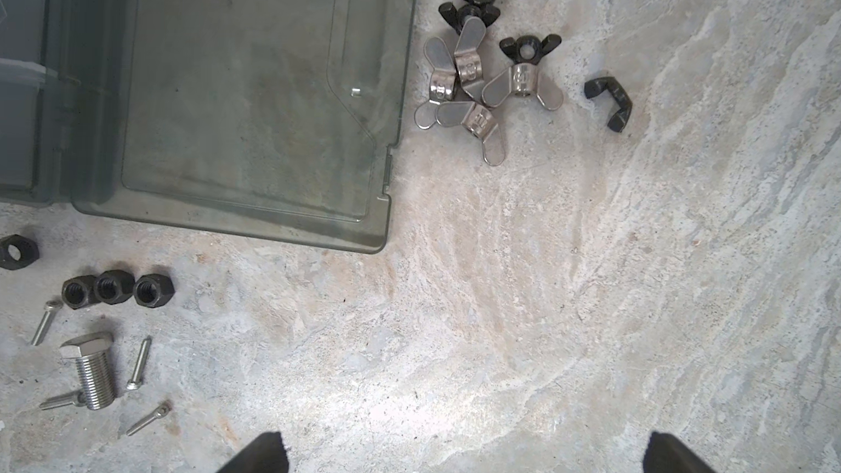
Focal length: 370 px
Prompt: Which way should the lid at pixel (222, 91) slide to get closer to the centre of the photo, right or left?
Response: right

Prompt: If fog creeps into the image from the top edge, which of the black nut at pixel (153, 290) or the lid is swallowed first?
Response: the lid

